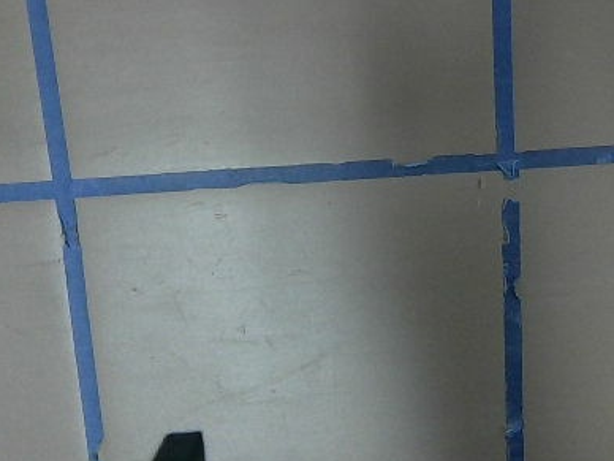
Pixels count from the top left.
Say the depth of the surface at (583,113). Answer in centimeters. Use a full sentence. The z-distance from the camera to the surface at (583,113) is 38.7 cm.
From the camera, how far is the surface at (277,19)? Answer in centimeters. Use a full sentence. The depth at the surface at (277,19) is 38.3 cm.
please estimate depth for the surface at (379,357)
Answer in centimeters. Use a full sentence. The camera is separated from the surface at (379,357) by 42.6 cm.
